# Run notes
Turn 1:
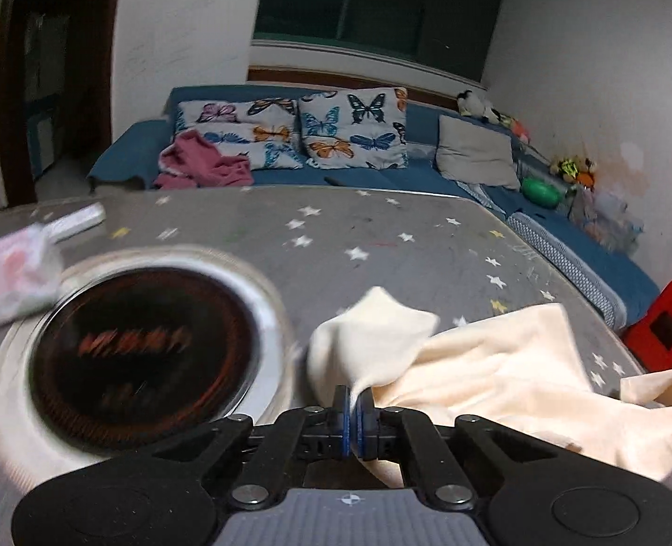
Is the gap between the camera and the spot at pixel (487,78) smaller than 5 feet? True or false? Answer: False.
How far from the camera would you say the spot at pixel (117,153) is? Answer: Approx. 3.4 feet.
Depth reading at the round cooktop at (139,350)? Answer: Approx. 0.9 feet.
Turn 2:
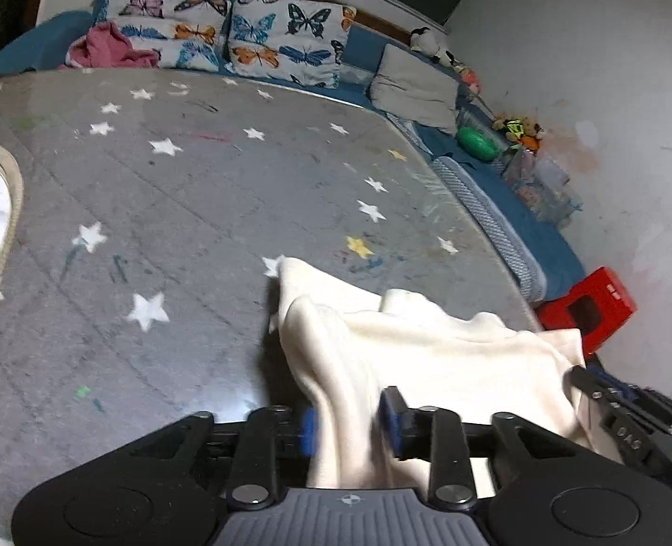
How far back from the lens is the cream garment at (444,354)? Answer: Approx. 0.7 feet.
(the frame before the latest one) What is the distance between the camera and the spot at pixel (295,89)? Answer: Approx. 5.6 feet.
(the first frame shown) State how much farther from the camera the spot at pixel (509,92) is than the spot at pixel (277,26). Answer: Approx. 1.1 feet.
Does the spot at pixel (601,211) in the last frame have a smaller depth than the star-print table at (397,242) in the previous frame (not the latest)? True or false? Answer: False.
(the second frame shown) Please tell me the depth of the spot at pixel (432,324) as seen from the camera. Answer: Approx. 0.7 feet.
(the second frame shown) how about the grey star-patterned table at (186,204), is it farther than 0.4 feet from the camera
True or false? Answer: True.
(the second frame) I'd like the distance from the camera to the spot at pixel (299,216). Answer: Approx. 0.9 feet.
